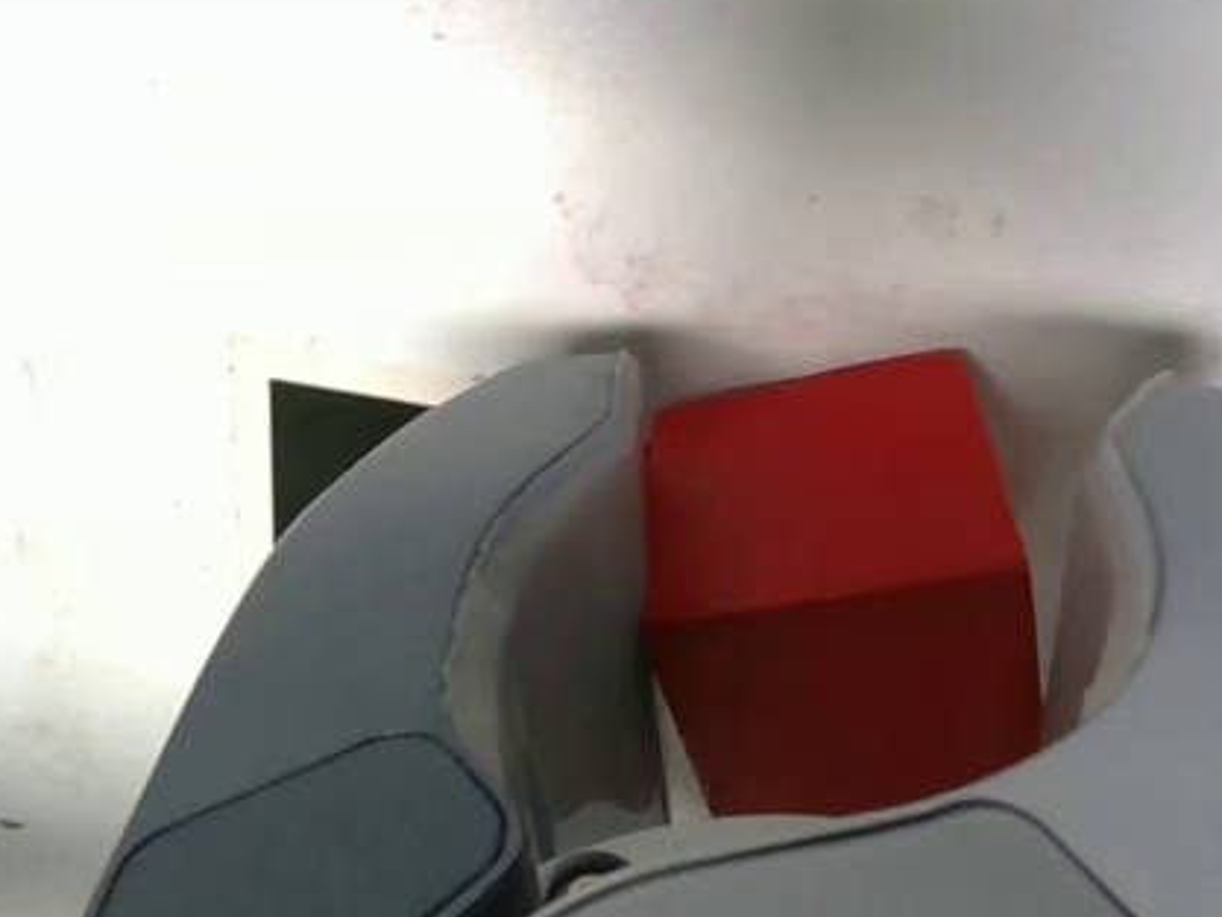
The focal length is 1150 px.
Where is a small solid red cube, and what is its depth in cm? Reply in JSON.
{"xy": [836, 604], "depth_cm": 11.7}
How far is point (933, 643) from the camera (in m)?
0.119
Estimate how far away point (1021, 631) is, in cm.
11.8
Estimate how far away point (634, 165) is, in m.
0.134
